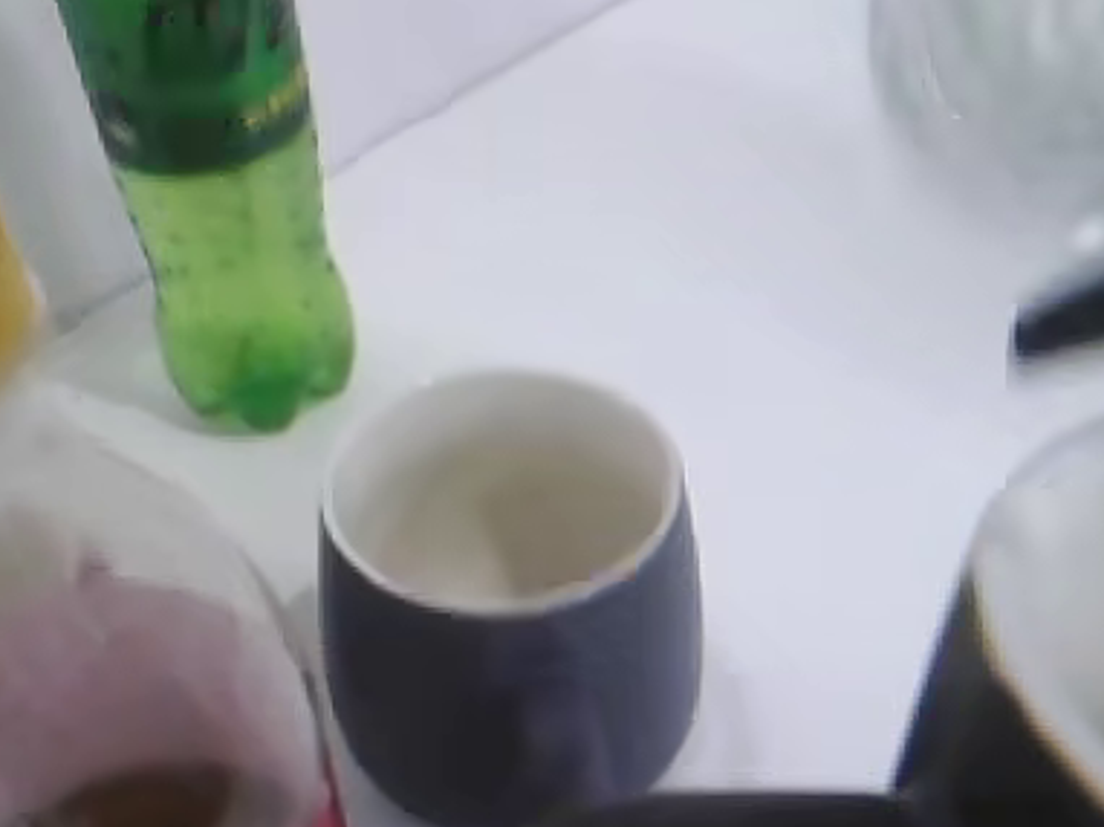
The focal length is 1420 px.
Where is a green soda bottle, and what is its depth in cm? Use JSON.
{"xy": [183, 36], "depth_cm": 34.8}
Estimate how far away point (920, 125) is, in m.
0.535
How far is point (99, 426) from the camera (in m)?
0.458
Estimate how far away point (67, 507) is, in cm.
14.3
